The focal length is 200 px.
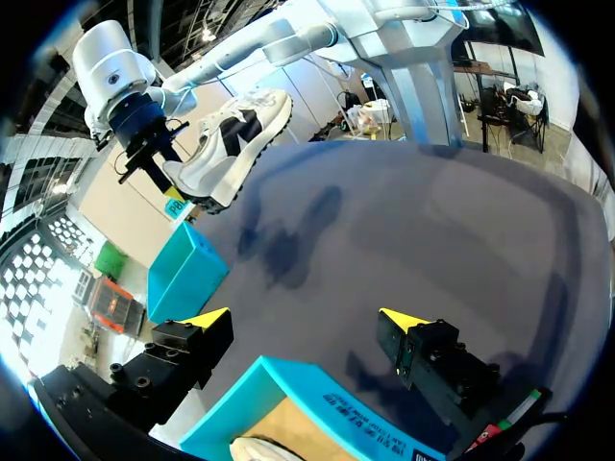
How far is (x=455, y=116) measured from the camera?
0.599 m

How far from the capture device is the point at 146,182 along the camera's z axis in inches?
72.53

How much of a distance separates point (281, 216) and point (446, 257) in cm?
48.3

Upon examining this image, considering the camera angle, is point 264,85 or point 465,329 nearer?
point 465,329

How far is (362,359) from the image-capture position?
10.96 inches

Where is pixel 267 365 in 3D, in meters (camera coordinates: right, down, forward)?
(-0.046, 0.157, 0.207)

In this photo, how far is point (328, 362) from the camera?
0.994ft

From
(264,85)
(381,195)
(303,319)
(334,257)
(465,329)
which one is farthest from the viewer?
(264,85)

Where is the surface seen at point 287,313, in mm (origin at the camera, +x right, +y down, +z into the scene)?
(-38, 166, 409)

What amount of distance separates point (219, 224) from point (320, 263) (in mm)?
606

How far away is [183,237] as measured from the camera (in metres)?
0.797

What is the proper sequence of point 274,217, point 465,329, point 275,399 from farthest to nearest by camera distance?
1. point 274,217
2. point 275,399
3. point 465,329

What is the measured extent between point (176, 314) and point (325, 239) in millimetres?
513

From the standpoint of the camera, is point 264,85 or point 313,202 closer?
point 313,202

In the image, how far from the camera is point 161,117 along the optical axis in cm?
16.9

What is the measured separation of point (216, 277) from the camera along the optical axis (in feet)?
1.909

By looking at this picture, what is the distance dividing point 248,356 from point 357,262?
319mm

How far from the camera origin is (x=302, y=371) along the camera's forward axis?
9.74 inches

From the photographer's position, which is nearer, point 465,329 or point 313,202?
point 465,329

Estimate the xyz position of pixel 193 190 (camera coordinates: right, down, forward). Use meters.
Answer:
(-0.164, -0.066, 0.261)

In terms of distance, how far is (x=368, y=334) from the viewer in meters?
0.301

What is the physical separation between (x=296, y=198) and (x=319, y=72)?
9.102 feet

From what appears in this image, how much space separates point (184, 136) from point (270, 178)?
1.757m
